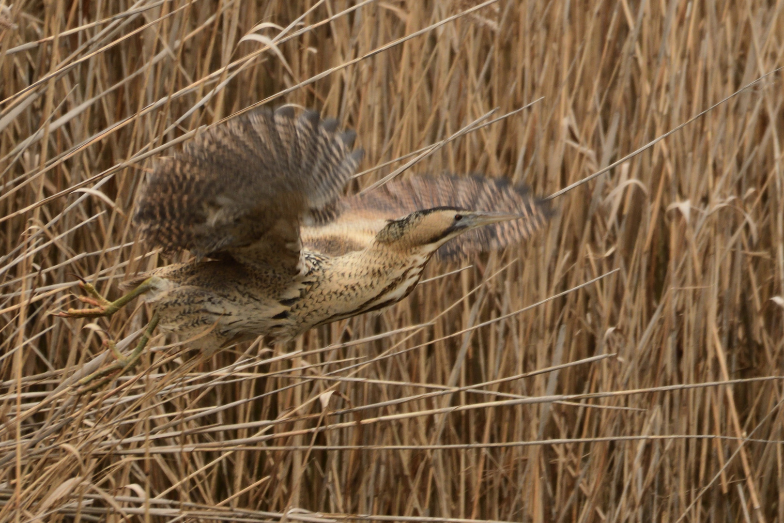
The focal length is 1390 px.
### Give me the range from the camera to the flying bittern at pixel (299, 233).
around 1.63m

